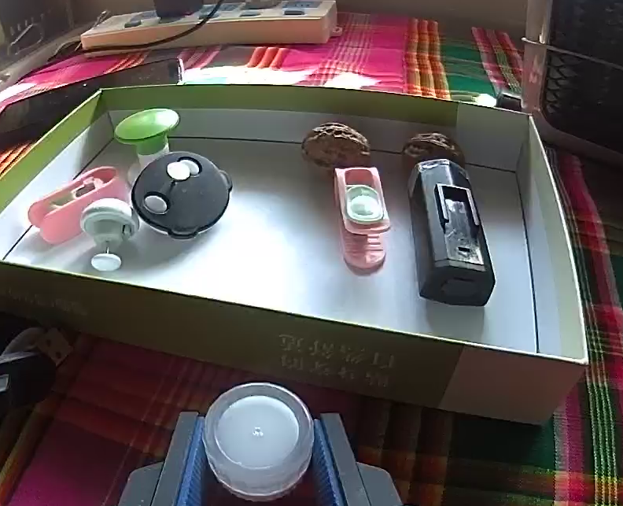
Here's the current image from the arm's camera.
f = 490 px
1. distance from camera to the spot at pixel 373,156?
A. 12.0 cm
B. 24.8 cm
B
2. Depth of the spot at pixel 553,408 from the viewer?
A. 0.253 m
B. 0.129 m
B
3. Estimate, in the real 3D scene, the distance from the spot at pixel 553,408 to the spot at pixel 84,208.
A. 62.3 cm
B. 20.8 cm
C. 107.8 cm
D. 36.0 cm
B
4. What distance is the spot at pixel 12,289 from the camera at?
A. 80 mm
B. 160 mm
B
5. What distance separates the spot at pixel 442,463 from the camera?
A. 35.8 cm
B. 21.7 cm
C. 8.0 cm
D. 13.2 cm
D
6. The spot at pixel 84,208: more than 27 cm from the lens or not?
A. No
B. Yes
A
